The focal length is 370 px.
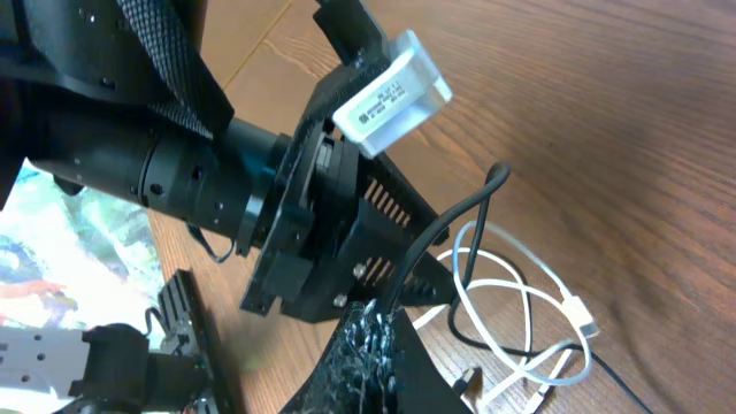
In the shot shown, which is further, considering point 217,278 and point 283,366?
point 217,278

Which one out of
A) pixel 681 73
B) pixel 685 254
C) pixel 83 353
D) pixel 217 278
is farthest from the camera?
pixel 217 278

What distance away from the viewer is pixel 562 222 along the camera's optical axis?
31.1 centimetres

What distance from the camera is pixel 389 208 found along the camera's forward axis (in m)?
0.210

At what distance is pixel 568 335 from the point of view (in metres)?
0.277

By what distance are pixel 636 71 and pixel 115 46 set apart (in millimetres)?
388

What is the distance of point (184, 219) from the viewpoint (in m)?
0.165

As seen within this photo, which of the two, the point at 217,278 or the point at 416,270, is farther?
the point at 217,278

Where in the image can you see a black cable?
(435, 235)

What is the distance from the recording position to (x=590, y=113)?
33.5 cm

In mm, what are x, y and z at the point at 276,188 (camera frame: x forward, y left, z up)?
(161, 38, 7)

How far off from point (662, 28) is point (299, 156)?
36.4 centimetres

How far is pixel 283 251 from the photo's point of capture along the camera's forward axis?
14.5cm

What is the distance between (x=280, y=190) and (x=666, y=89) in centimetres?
33.4

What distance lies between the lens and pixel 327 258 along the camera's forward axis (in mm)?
159

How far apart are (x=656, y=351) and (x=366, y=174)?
229 millimetres

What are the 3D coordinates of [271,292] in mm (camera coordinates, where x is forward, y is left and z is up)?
(157, 39, -37)

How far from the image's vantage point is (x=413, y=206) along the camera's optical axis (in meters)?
0.207
